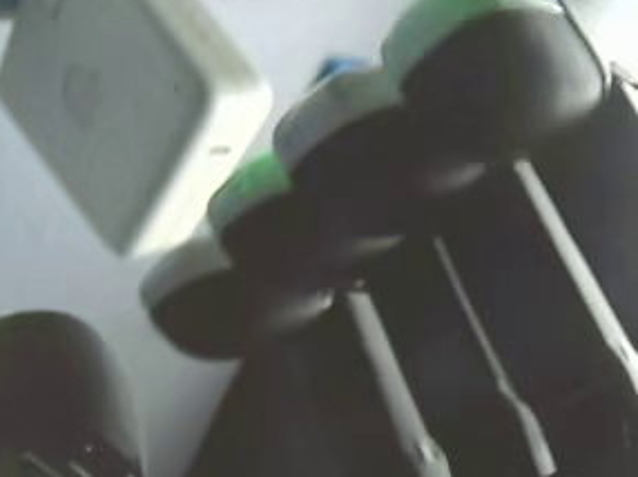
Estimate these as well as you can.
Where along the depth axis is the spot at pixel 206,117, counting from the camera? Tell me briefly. The spot at pixel 206,117 sits about 19.5 centimetres away.
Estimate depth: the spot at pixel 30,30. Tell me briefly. The depth is 22.7 centimetres.
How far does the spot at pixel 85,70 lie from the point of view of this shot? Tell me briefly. It's 21.7 centimetres away.
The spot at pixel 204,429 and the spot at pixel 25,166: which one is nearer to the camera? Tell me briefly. The spot at pixel 25,166 is closest.
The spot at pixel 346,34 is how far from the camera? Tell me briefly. Depth: 41.4 centimetres.
